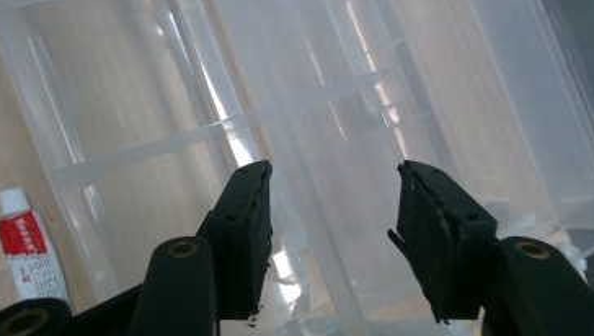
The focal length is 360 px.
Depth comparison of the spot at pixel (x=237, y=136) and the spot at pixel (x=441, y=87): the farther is the spot at pixel (x=441, y=87).
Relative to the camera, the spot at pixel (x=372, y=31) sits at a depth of 35.7 cm.
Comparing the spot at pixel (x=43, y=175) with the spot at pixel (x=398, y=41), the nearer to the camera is the spot at pixel (x=43, y=175).
